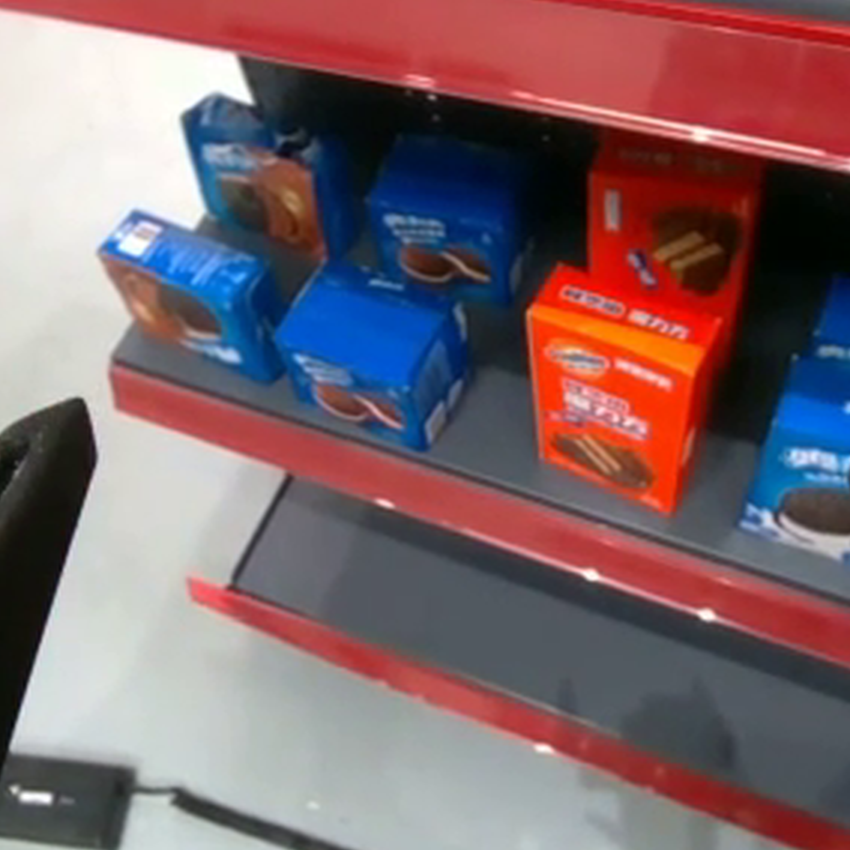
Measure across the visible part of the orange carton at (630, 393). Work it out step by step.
Physical size ~ 10.6 cm
Endpoints: (532, 363), (704, 416)
Size in pixels = sqrt((704 - 532)**2 + (416 - 363)**2) = 180 px
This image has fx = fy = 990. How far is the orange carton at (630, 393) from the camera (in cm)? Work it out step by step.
Distance = focal length * physical size / size in pixels = 990 * 10.6 / 180 = 58.3 cm
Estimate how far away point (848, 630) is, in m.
0.64
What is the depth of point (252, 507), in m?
1.28
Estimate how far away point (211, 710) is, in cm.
119.2
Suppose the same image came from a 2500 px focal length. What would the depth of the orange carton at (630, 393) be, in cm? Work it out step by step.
Distance = focal length * physical size / size in pixels = 2500 * 10.6 / 180 = 147.2 cm
